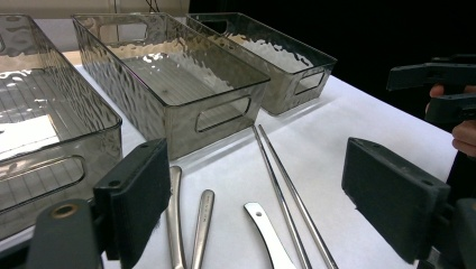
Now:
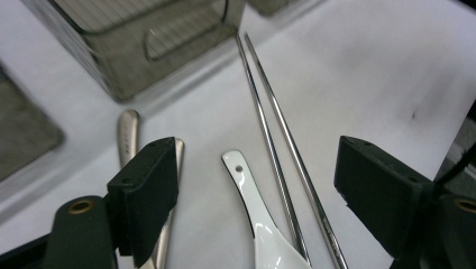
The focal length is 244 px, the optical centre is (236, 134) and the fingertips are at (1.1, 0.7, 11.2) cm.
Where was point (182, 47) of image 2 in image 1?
[218, 127]
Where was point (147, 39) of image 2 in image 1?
[198, 118]
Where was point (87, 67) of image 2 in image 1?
[148, 135]
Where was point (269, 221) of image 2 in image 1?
[286, 258]
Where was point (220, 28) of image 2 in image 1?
[242, 119]
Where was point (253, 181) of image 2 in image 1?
[270, 223]
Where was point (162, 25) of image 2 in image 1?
[206, 112]
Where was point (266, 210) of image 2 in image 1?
[283, 248]
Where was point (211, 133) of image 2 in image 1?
[235, 189]
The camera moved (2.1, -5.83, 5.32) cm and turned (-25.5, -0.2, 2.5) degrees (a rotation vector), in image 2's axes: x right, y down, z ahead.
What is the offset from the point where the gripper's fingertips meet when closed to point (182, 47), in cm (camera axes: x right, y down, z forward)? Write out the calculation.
Same point in image 1: (218, 127)
Lens distortion: small
Corrected for the turn = (218, 127) rotated by (25.5, 0.2, -2.5) degrees = (214, 10)
Shift in y = 10 - 47 = -37 px
Pixels from centre = 10 - 134 = -124 px
Depth = (focal length * move down - pixels from centre * move ahead) / shift = (244 * (-5.83) - (-124) * 5.32) / (-37) = (-1422.52 - (-659.68)) / (-37) = -762.84 / (-37) = 20.6 cm
Right of the camera = (x - centre x) * depth / focal length = (182 - 236) * 20.6 / 244 = -4.6 cm
Down from the camera = (y - centre y) * depth / focal length = (47 - 134) * 20.6 / 244 = -7.3 cm
From the fingertips = (right, down, depth) - fingertips = (-4.6, -7.3, 20.6) - (1.1, 0.7, 11.2) = (-5.7, -8.0, 9.4) cm
Between the fingers? no
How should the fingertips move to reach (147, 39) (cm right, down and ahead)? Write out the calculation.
Same point in image 1: (198, 118)
Lens distortion: small
Corrected for the turn = (198, 118) rotated by (25.5, 0.2, -2.5) degrees = (190, -1)
Shift in x = 190 - 147 = 43 px
Pixels from centre = 190 - 236 = -46 px
Depth = (focal length * move right - pixels from centre * move ahead) / shift = (244 * 2.1 - (-46) * 5.32) / 43 = (512.4 - (-244.72)) / 43 = 757.12 / 43 = 17.6 cm
Right of the camera = (x - centre x) * depth / focal length = (147 - 236) * 17.6 / 244 = -6.4 cm
Down from the camera = (y - centre y) * depth / focal length = (39 - 134) * 17.6 / 244 = -6.9 cm
From the fingertips = (right, down, depth) - fingertips = (-6.4, -6.9, 17.6) - (1.1, 0.7, 11.2) = (-7.5, -7.6, 6.4) cm
Between the fingers? no
